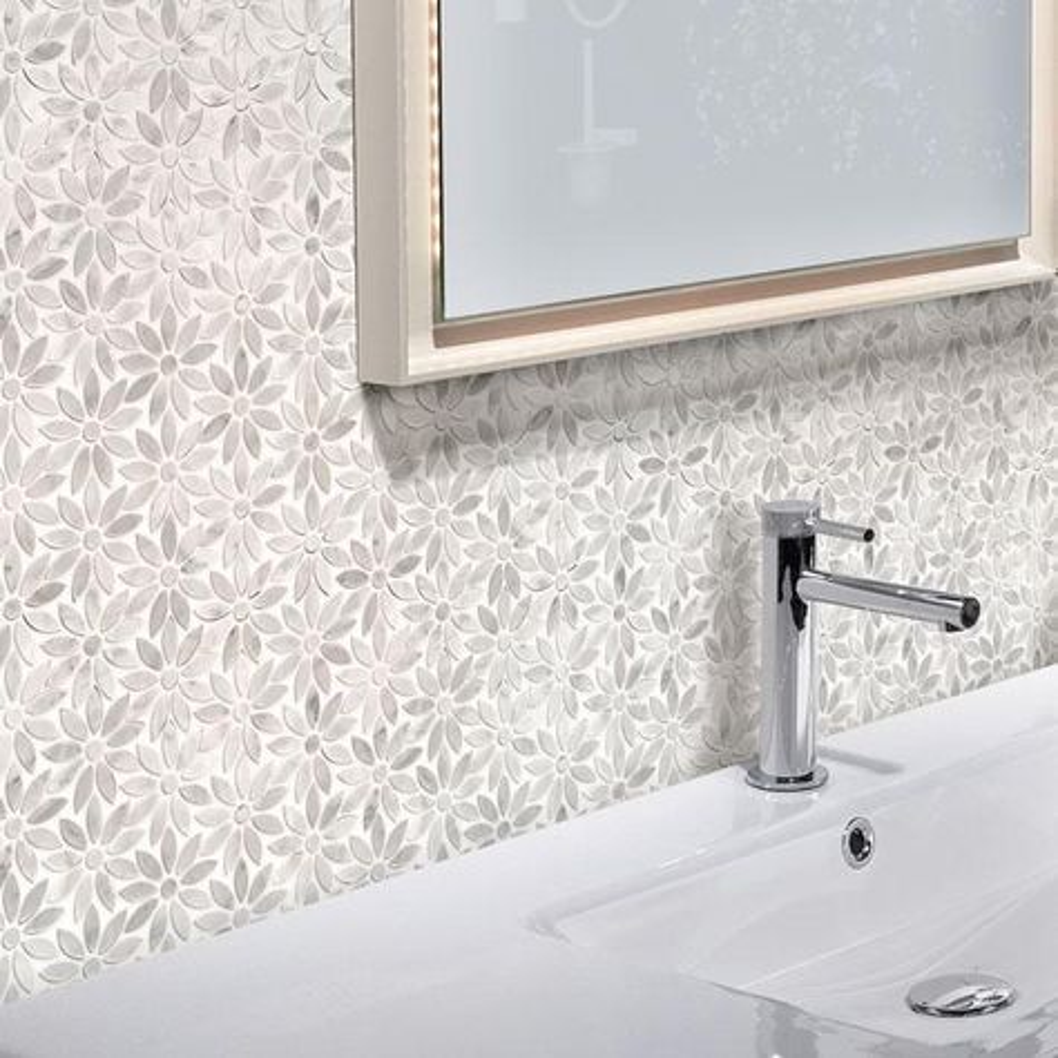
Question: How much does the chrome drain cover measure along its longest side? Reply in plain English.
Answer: The overall length of the chrome drain cover works out to 6 cm.

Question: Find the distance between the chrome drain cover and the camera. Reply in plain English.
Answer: The camera is separated from the chrome drain cover by 207 cm.

